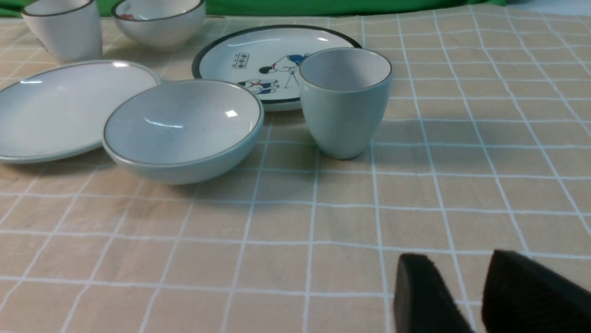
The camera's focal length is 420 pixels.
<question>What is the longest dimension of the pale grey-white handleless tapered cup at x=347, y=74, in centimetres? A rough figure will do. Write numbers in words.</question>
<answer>Ten centimetres.</answer>
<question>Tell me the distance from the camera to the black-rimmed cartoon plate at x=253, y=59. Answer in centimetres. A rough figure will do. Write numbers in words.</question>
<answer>Fifty-one centimetres.</answer>
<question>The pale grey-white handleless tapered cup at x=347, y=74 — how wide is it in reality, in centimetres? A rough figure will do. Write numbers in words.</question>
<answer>Seven centimetres.</answer>
